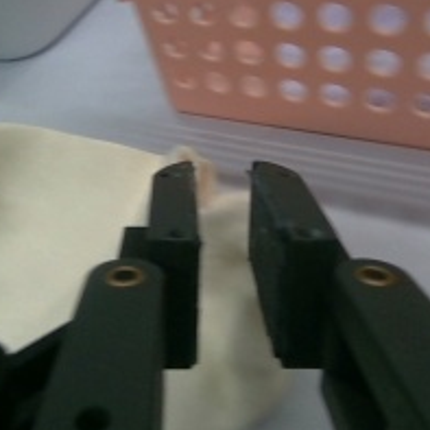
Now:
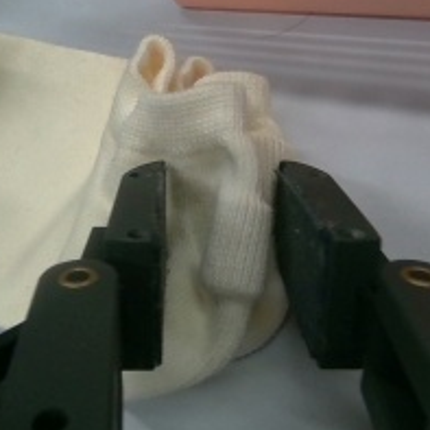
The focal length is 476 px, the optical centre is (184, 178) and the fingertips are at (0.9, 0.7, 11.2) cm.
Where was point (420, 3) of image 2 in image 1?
[363, 129]
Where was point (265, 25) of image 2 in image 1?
[245, 133]
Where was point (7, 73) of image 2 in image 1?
[29, 158]
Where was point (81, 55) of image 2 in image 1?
[97, 149]
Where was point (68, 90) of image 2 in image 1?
[85, 177]
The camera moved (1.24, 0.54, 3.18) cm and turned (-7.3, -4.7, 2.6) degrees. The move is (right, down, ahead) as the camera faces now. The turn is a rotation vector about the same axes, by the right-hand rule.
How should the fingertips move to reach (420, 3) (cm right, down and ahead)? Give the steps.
Match in image 1: (363, 129)
Lens distortion: small
Without the rotation = (363, 129) rotated by (7.3, 4.7, -2.6) degrees = (410, 54)
Parallax in y = 54 − 3 = 51 px
Pixels from centre = 54 − 178 = -124 px
Depth = (focal length × move down − pixels from centre × move ahead) ÷ parallax = (476 × 0.54 − (-124) × 3.18) ÷ 51 = (257.04 − (-394.32)) ÷ 51 = 651.36 ÷ 51 = 12.8 cm
Right of the camera = (x − centre x) × depth ÷ focal length = (420 − 184) × 12.8 ÷ 476 = 6.3 cm
Down from the camera = (y − centre y) × depth ÷ focal length = (3 − 178) × 12.8 ÷ 476 = -4.7 cm
From the fingertips = (right, down, depth) − fingertips = (6.3, -4.7, 12.8) − (0.9, 0.7, 11.2) = (5.4, -5.4, 1.6) cm
Would the fingertips close on that exact spot? no
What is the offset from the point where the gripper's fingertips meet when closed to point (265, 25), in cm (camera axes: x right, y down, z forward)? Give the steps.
Match in image 1: (245, 133)
Lens distortion: small
Without the rotation = (245, 133) rotated by (7.3, 4.7, -2.6) degrees = (283, 66)
Parallax in y = 66 − 25 = 41 px
Pixels from centre = 66 − 178 = -112 px
Depth = (focal length × move down − pixels from centre × move ahead) ÷ parallax = (476 × 0.54 − (-112) × 3.18) ÷ 41 = (257.04 − (-356.16)) ÷ 41 = 613.2 ÷ 41 = 15.0 cm
Right of the camera = (x − centre x) × depth ÷ focal length = (265 − 184) × 15.0 ÷ 476 = 2.6 cm
Down from the camera = (y − centre y) × depth ÷ focal length = (25 − 178) × 15.0 ÷ 476 = -4.8 cm
From the fingertips = (right, down, depth) − fingertips = (2.6, -4.8, 15.0) − (0.9, 0.7, 11.2) = (1.7, -5.5, 3.8) cm
Would the fingertips close on that exact spot? no
